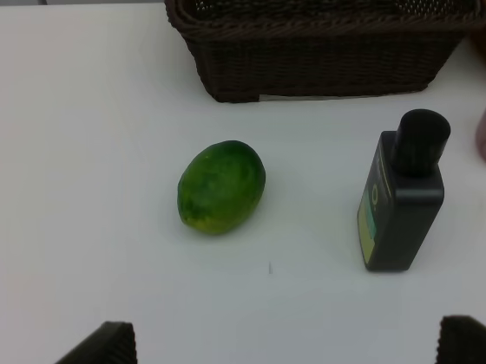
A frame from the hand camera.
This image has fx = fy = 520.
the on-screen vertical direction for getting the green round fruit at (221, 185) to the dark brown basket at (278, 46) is up
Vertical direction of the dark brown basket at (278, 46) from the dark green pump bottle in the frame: up
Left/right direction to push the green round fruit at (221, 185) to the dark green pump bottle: right.
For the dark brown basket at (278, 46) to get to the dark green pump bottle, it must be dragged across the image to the right.
